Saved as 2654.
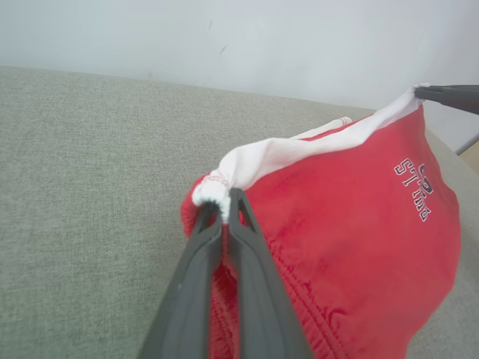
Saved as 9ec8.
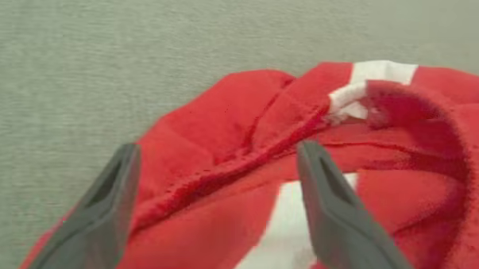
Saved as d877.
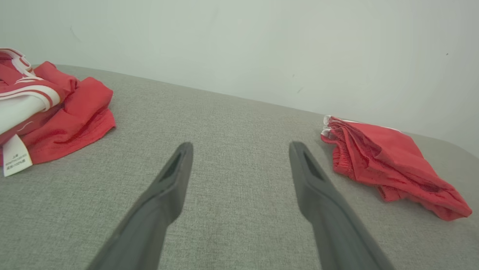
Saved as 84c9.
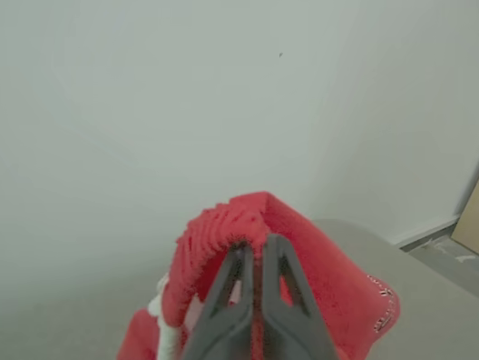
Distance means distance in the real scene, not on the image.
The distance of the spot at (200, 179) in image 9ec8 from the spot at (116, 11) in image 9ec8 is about one hundred thirty-three millimetres.
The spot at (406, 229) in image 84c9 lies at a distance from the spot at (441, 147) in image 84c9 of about two hundred twenty-one millimetres.
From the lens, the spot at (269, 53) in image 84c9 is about six hundred twenty-eight millimetres away.
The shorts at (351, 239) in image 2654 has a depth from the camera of one hundred seventy-eight millimetres.
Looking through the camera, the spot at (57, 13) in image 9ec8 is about two hundred twenty-four millimetres away.
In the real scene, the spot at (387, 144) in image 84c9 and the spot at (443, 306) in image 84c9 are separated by four hundred sixty-two millimetres, point to point.
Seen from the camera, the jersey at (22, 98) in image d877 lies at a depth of two hundred fourteen millimetres.
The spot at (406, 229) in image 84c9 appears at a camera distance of one thousand one hundred twenty-eight millimetres.
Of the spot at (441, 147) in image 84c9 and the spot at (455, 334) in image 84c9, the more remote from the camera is the spot at (441, 147) in image 84c9.
